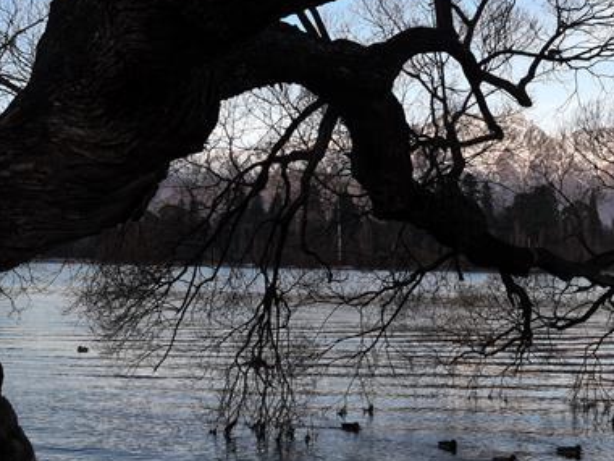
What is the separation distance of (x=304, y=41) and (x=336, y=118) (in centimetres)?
250

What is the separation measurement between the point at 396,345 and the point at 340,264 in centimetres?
2125

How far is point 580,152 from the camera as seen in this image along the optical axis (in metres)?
11.8

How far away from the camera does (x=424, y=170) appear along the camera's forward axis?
12408mm

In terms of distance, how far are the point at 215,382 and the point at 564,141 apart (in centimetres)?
1478

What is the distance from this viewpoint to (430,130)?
13201mm

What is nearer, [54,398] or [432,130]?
[432,130]

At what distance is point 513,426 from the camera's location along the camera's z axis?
68.8 feet

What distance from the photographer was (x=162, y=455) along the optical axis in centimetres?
1828

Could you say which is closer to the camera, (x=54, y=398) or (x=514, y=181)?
(x=514, y=181)

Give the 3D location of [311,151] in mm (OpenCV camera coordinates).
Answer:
(50, -847, 11959)

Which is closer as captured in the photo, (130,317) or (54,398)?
(130,317)

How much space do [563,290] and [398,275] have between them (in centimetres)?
322

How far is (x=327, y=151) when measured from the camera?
42.9 ft

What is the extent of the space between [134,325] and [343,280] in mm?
2575

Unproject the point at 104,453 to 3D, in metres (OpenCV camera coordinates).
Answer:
(-3.13, 3.48, 18.44)

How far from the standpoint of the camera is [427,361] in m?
30.2

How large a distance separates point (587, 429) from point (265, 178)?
1046 cm

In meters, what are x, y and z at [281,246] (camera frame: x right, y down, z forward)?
(-0.26, 0.17, 12.40)

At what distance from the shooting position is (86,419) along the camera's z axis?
71.8 feet

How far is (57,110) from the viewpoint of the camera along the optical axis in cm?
704

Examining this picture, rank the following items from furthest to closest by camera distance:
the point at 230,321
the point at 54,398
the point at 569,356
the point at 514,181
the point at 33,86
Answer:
the point at 569,356, the point at 54,398, the point at 230,321, the point at 514,181, the point at 33,86

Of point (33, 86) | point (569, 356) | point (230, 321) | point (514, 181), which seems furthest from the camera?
point (569, 356)
